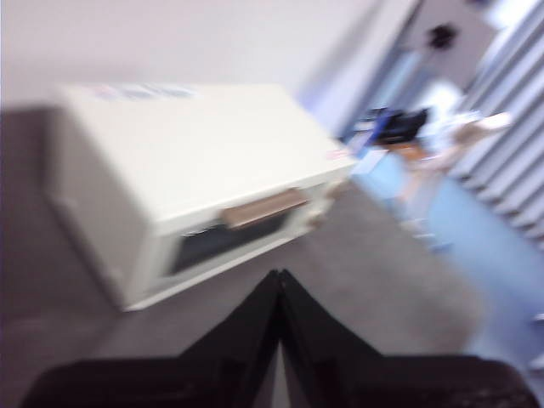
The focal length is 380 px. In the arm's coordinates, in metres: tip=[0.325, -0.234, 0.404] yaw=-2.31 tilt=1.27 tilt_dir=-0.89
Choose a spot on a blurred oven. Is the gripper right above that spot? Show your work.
Blurred oven: at (196, 178)
Spot straight below the gripper: below the picture
Offset right in the picture ≈ -0.022 m
Offset up in the picture ≈ 0.264 m
Picture right, in the arm's axes = (cos(yaw), sin(yaw)) = (cos(-2.31), sin(-2.31)) = (-0.674, -0.739)
Picture up, in the arm's axes = (-sin(yaw), cos(yaw)) = (0.739, -0.674)
Move = offset right × picture right + offset up × picture up = -0.022 × (-0.674, -0.739) + 0.264 × (0.739, -0.674) = (0.210, -0.162) m
New position = tip + move = (0.325, -0.234) + (0.210, -0.162) = (0.535, -0.396) m
Distance to move = √(0.210² + (-0.162)²) = 0.265 m
Lined up (within 0.02 m)? 0.265 ≥ 0.02, so no
